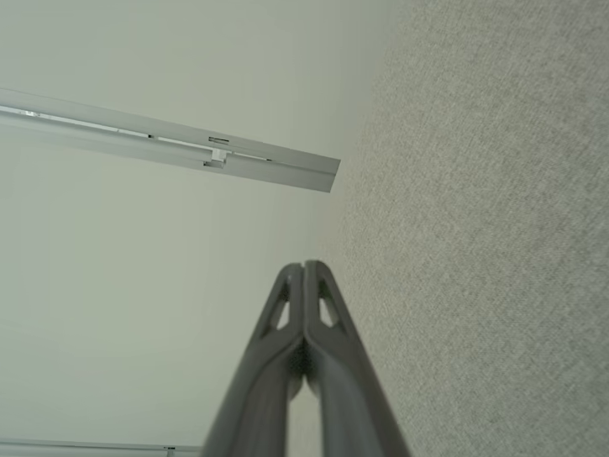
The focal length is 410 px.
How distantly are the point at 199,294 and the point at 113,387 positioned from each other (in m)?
0.381

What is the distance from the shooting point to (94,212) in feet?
2.482

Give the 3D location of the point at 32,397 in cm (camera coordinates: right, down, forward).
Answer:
(-68.4, 42.6, 100.0)

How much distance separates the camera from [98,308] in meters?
0.869

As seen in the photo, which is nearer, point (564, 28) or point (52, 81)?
point (564, 28)

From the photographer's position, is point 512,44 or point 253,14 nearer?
point 512,44

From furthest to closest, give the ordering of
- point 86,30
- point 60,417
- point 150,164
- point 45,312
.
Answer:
1. point 60,417
2. point 45,312
3. point 150,164
4. point 86,30

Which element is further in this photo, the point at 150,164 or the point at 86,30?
the point at 150,164

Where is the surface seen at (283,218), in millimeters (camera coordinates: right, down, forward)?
(-42, -19, 837)

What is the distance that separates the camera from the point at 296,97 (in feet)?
2.313

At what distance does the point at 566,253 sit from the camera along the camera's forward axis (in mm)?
157

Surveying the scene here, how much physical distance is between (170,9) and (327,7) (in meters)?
0.231

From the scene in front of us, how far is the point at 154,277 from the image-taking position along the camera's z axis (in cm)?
85.9

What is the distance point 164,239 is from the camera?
32.22 inches

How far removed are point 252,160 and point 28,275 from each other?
0.508 meters

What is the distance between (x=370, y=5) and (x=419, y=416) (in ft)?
1.968

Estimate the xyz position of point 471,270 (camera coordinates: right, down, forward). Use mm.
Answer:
(80, 20, 202)

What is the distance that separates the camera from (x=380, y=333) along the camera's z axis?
10.69 inches

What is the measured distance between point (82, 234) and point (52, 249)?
0.069m

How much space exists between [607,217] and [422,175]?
11.8cm

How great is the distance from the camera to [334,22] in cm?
64.3

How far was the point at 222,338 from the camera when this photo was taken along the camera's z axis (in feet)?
3.315

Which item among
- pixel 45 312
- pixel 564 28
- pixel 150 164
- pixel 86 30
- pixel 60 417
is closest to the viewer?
pixel 564 28
